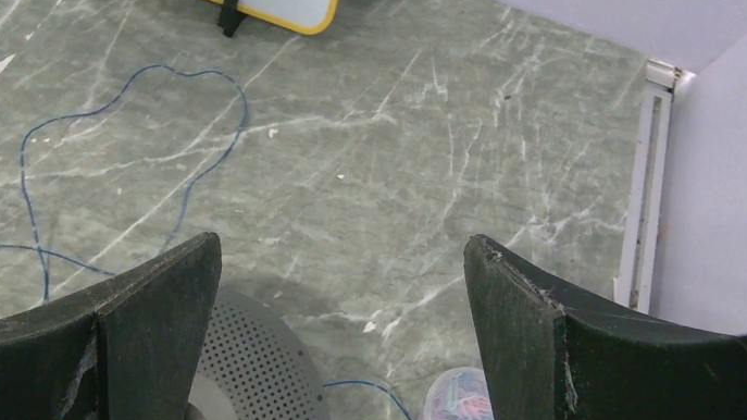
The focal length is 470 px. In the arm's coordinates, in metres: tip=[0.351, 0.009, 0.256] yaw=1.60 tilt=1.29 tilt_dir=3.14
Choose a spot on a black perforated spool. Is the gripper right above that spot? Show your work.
Black perforated spool: pixel (258, 365)
Going straight down, the gripper lands at: (326, 336)
Offset right in the image ≈ -0.044 m
Offset up in the image ≈ -0.026 m
Image right, in the arm's axes = (cos(yaw), sin(yaw)) = (cos(1.60), sin(1.60)) = (-0.029, 1.000)
Image up, in the arm's axes = (-sin(yaw), cos(yaw)) = (-1.000, -0.029)
Move = offset right * image right + offset up * image up = -0.044 * (-0.029, 1.000) + (-0.026) * (-1.000, -0.029) = (0.027, -0.043) m
New position = tip + move = (0.351, 0.009) + (0.027, -0.043) = (0.378, -0.034) m
Length of the move = sqrt(0.027^2 + (-0.043)^2) = 0.051 m
Lined up (within 0.02 m)? 0.051 >= 0.02, so no
